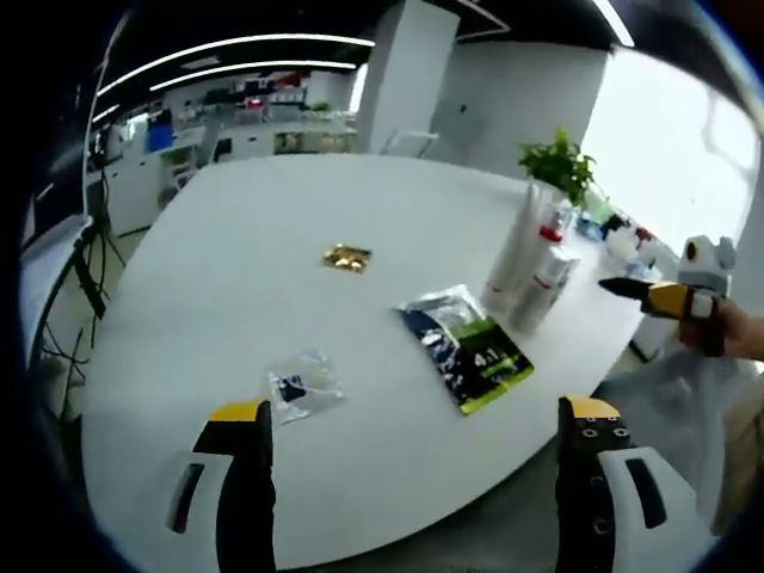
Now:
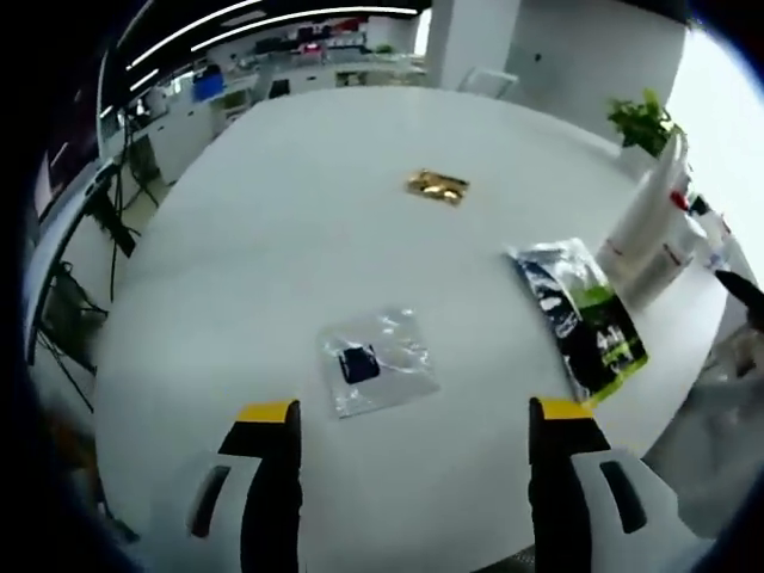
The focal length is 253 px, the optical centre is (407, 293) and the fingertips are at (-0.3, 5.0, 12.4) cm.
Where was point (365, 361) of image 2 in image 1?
[296, 386]
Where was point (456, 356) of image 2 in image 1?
[359, 384]
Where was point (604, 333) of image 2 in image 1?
[483, 355]
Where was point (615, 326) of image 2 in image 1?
[495, 348]
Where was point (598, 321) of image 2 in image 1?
[478, 346]
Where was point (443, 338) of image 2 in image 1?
[349, 372]
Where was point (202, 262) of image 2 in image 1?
[168, 319]
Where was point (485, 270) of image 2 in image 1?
[380, 322]
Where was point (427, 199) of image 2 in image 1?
[339, 270]
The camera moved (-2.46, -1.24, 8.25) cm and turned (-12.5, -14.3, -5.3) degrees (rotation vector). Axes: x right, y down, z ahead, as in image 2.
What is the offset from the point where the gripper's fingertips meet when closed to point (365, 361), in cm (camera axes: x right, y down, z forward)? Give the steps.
Match in image 1: (296, 386)
Lens distortion: too large to triangulate
Estimated depth ≈ 15.3 cm
Right of the camera = (x - centre x) · depth / focal length = (365 - 407) · 15.3 / 253 = -2.5 cm
Down from the camera = (y - centre y) · depth / focal length = (361 - 293) · 15.3 / 253 = 4.1 cm
Offset = (right, down, depth) - fingertips = (-2.5, 4.1, 15.3) - (-0.3, 5.0, 12.4) = (-2.2, -0.9, 2.9) cm
Between the fingers? no
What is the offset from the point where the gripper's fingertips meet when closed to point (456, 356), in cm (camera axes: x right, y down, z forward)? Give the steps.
Match in image 1: (359, 384)
Lens distortion: too large to triangulate
Estimated depth ≈ 16.0 cm
Right of the camera ≈ 3.2 cm
Down from the camera ≈ 4.1 cm
Offset = (right, down, depth) - fingertips = (3.2, 4.1, 16.0) - (-0.3, 5.0, 12.4) = (3.5, -0.9, 3.6) cm
Between the fingers? no
